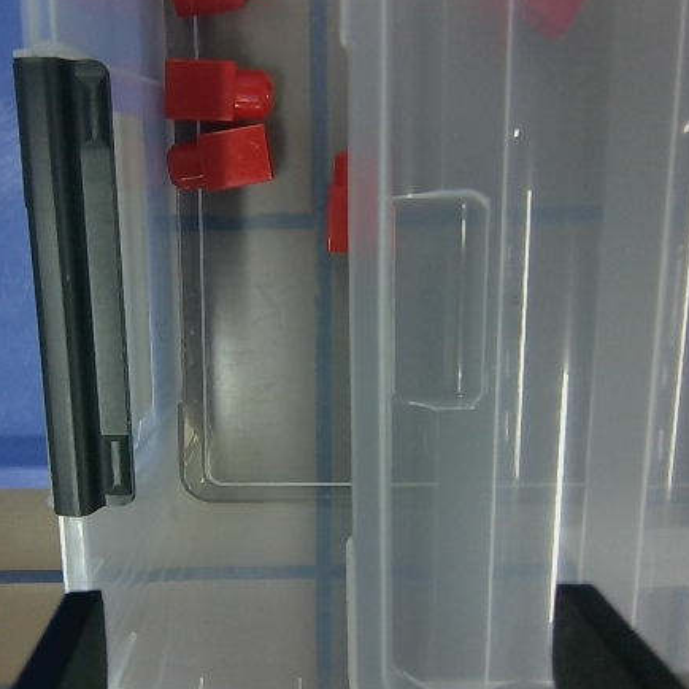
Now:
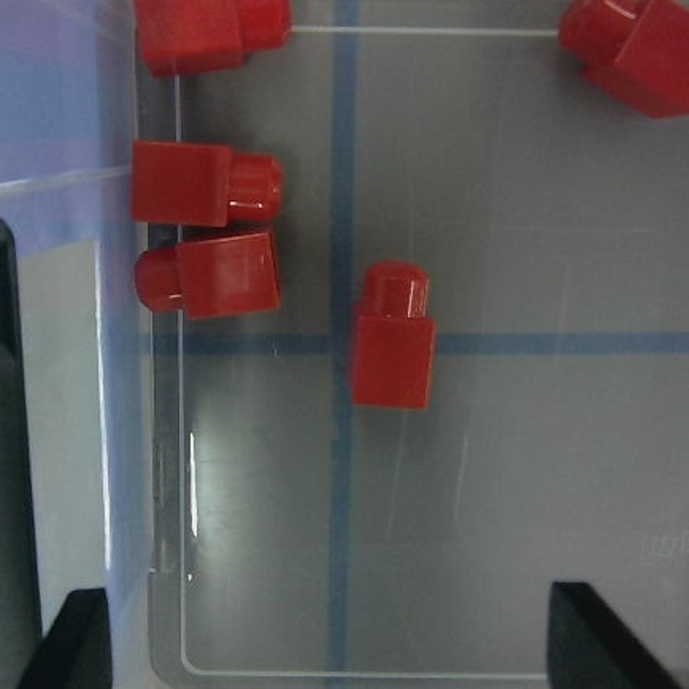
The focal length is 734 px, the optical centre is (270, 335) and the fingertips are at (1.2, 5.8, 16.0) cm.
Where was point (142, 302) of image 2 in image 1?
[172, 182]
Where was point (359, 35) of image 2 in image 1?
out of view
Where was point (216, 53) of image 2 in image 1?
out of view
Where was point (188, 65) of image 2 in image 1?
[202, 7]
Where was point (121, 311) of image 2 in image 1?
[158, 187]
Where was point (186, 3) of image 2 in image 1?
out of view
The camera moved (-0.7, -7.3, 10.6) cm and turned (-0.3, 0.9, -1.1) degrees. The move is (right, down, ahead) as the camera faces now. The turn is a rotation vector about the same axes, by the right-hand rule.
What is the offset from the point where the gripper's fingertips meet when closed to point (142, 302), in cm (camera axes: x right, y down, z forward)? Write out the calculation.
Match in image 1: (172, 182)
Lens distortion: small
Without the rotation = (172, 182) rotated by (0.3, -0.9, 1.1) degrees = (163, 176)
Shift in y = 176 - 302 = -126 px
Pixels from centre = 176 - 335 = -159 px
Depth = (focal length * move down - pixels from centre * move ahead) / shift = (734 * (-7.3) - (-159) * 10.6) / (-126) = (-5358.2 - (-1685.4)) / (-126) = -3672.8 / (-126) = 29.1 cm
Right of the camera = (x - centre x) * depth / focal length = (142 - 270) * 29.1 / 734 = -5.1 cm
Down from the camera = (y - centre y) * depth / focal length = (302 - 335) * 29.1 / 734 = -1.3 cm
From the fingertips = (right, down, depth) - fingertips = (-5.1, -1.3, 29.1) - (1.2, 5.8, 16.0) = (-6.3, -7.1, 13.1) cm
Between the fingers? no
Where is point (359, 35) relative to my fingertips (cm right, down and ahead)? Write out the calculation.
Match in image 1: out of view, so can't triangulate
Estimated depth ≈ 28.6 cm
Right of the camera = (x - centre x) * depth / focal length = (359 - 270) * 28.6 / 734 = 3.5 cm
Down from the camera = (y - centre y) * depth / focal length = (35 - 335) * 28.6 / 734 = -11.7 cm
From the fingertips = (right, down, depth) - fingertips = (3.5, -11.7, 28.6) - (1.2, 5.8, 16.0) = (2.3, -17.5, 12.6) cm
Between the fingers? no
